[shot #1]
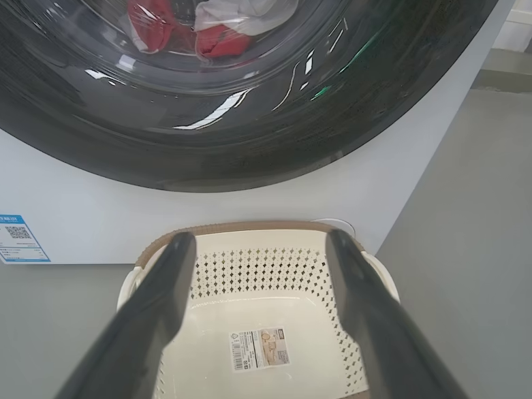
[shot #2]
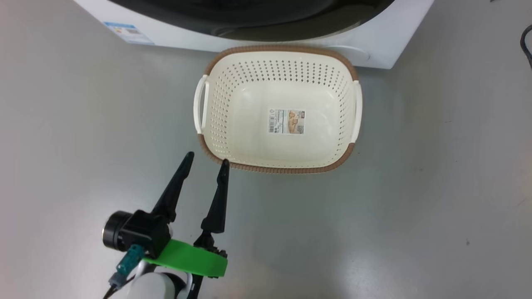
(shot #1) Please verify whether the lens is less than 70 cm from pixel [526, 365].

yep

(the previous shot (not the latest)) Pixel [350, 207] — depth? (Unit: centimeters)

45.7 cm

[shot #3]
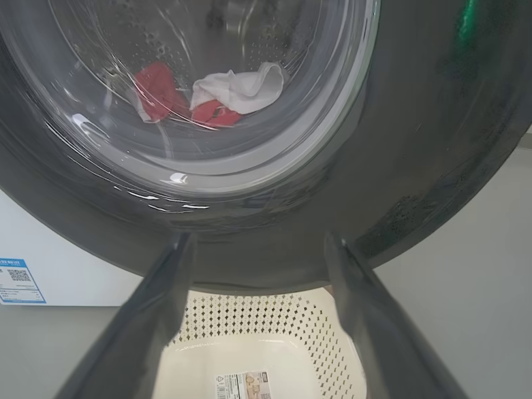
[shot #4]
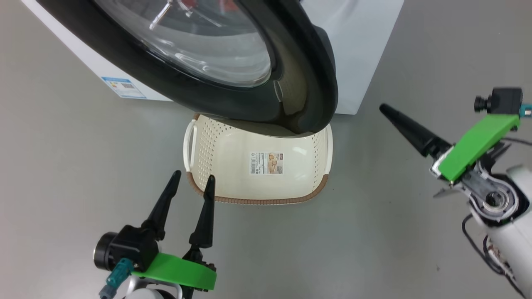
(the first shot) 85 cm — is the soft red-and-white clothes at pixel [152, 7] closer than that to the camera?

yep

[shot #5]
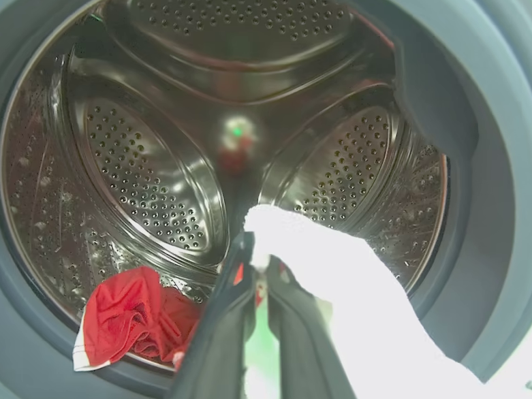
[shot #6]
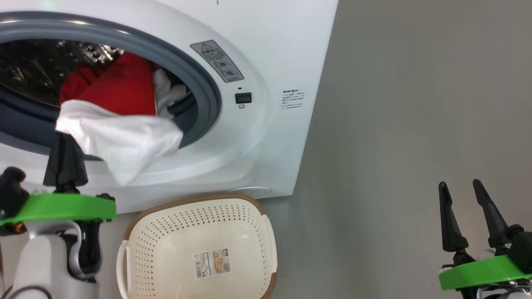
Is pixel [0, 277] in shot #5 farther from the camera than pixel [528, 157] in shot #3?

nope

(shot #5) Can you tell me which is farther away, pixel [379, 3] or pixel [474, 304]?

pixel [474, 304]

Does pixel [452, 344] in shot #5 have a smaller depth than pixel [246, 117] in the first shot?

yep

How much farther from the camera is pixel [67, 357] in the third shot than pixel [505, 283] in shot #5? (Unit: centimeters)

33.8 cm

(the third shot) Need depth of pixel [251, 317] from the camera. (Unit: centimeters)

52.9 cm

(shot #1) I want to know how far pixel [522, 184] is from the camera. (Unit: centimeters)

78.7 cm

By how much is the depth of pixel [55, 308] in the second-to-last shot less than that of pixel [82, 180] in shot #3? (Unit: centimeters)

9.2 cm

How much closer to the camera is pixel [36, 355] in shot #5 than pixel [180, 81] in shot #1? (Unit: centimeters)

10.9 cm

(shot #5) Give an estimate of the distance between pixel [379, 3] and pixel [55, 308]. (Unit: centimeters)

28.3 cm

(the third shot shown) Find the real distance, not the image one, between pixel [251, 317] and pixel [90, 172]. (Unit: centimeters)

32.9 cm

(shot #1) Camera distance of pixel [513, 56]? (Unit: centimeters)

125.3 cm

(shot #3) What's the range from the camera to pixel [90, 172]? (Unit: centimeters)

33.8 cm

